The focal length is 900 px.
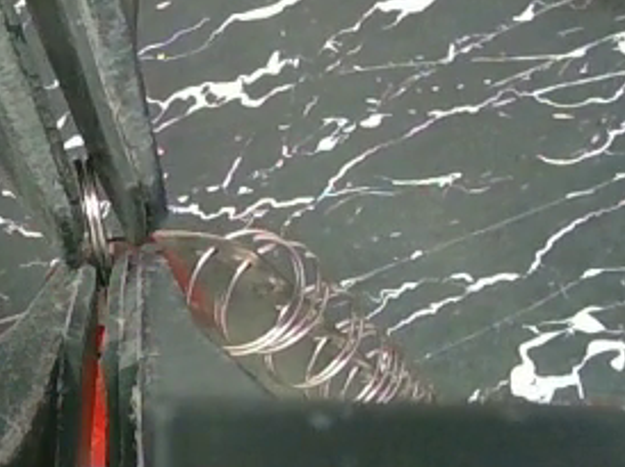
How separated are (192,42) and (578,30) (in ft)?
0.598

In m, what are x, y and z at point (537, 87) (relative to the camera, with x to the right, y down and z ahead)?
(0.092, -0.062, 0.392)

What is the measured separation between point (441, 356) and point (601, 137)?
0.109 m

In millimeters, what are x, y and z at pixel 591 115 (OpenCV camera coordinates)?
(110, -48, 380)

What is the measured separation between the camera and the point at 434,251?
1.204 feet

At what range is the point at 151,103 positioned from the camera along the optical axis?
0.443 metres

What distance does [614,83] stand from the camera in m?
0.384

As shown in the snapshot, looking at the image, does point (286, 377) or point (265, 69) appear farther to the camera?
point (265, 69)

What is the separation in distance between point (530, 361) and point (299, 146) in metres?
0.135

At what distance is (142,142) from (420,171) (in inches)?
10.50

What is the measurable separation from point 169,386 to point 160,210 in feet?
0.163

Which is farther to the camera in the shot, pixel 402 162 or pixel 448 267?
pixel 402 162

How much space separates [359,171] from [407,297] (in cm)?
6.3

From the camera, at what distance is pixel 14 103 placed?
12.0cm

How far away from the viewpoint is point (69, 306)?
11.2 centimetres

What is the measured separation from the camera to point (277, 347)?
0.358 metres

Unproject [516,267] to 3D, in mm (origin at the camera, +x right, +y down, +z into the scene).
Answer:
(75, 12, 356)

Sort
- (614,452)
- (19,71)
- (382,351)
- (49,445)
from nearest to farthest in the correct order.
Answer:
1. (614,452)
2. (49,445)
3. (19,71)
4. (382,351)

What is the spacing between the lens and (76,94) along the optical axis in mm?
134

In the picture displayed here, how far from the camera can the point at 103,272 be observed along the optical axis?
0.437 ft

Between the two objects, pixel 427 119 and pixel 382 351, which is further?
pixel 427 119

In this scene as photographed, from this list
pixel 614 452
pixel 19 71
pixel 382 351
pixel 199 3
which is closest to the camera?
pixel 614 452

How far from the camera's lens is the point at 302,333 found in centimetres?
35.9
